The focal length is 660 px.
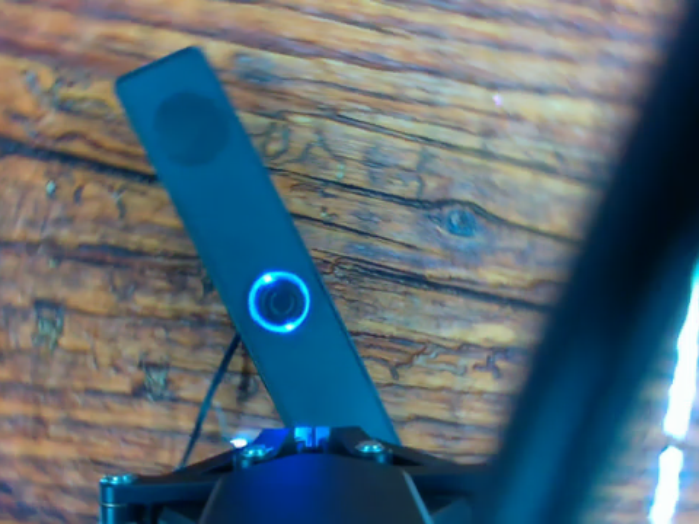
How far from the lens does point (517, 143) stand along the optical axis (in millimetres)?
477

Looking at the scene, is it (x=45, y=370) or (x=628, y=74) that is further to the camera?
(x=628, y=74)

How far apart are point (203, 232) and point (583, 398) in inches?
11.61

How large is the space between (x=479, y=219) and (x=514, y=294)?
0.060 metres

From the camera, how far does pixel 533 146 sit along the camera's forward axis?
479 mm

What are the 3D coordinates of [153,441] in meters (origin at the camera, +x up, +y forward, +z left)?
(-0.121, 0.436, 0.132)

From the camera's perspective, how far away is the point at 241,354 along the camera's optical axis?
1.462 feet

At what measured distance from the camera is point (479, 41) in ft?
1.557

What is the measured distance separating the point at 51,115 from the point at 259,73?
5.57 inches

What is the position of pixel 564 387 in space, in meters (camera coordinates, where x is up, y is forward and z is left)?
(-0.090, 0.479, -0.154)

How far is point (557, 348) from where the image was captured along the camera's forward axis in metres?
0.479

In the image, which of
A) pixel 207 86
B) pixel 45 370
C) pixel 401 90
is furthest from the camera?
pixel 401 90

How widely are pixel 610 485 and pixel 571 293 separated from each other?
0.464ft

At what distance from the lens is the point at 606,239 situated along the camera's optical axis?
0.485 m

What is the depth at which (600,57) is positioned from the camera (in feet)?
1.598

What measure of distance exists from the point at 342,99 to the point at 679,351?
0.304m

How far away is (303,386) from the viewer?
0.395 m

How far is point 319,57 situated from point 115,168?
15.9cm

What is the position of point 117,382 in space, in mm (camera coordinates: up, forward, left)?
(-80, 433, 155)

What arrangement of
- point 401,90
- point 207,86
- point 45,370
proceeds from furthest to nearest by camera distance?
1. point 401,90
2. point 45,370
3. point 207,86

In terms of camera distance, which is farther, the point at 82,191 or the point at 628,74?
the point at 628,74

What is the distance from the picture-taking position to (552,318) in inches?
18.86
